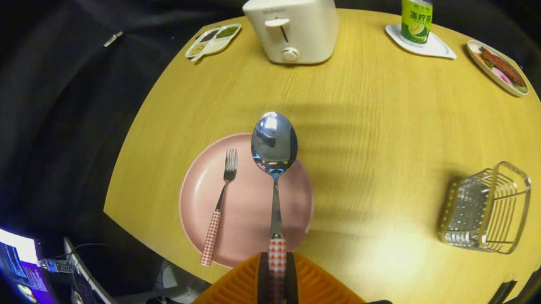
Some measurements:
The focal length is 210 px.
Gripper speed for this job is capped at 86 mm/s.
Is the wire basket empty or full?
Empty
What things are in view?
Spoon, fork, pink plate, white toaster, green-labelled bottle, wire basket, small dishes, table
Where along the depth axis is the yellow wood-grain table near (x=388, y=129), counting from the camera, in inches? Answer in JSON.
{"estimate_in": 10.2}
does the spoon near (x=274, y=149) sit closer to the lens than the plate near (x=249, y=218) does
Answer in JSON.
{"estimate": true}
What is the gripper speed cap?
The gripper speed is capped at 86 mm/s.
How far would I have to move to get from the spoon near (x=274, y=149) to pixel (x=430, y=81) in a straight line, in inches? Answer in JSON.
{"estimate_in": 12.8}
Next, the distance between the plate near (x=249, y=218) and the yellow wood-grain table near (x=388, y=129). Report lengths in inches. Answer in JSON.
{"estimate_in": 9.7}
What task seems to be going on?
Placing cutlery on a pink plate
